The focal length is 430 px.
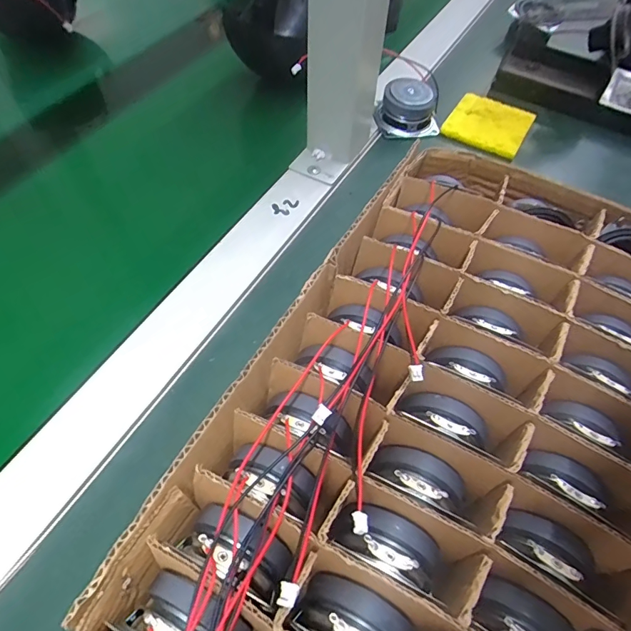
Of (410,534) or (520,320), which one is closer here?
(410,534)

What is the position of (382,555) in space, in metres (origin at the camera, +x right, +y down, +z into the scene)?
(0.025, 0.090, 0.162)

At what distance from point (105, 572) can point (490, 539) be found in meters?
0.139

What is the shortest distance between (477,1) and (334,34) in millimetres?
358

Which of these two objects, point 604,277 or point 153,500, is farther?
point 604,277

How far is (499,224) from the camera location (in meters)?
0.257

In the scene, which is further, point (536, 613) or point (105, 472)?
point (105, 472)

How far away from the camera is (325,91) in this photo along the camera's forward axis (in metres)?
0.312

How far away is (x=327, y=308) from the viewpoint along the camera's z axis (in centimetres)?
24.2

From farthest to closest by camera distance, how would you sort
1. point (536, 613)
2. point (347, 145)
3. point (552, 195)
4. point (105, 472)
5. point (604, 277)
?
point (347, 145) → point (552, 195) → point (604, 277) → point (105, 472) → point (536, 613)

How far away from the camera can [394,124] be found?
0.369 m

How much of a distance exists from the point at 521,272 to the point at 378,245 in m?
0.083

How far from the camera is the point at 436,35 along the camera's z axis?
506 millimetres

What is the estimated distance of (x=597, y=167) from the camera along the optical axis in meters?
0.368

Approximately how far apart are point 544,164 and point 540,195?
0.435ft

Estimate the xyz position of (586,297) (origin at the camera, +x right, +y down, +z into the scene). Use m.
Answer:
(0.147, -0.010, 0.233)

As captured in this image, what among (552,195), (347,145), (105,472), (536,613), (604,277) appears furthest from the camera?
(347,145)

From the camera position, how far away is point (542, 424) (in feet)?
0.615

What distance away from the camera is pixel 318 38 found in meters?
0.285

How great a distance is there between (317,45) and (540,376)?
0.819 ft

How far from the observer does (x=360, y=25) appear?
0.874ft

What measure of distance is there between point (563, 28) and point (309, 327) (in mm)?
429

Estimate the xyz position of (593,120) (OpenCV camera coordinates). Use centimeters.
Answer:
(24.8, -17.4, 38.4)
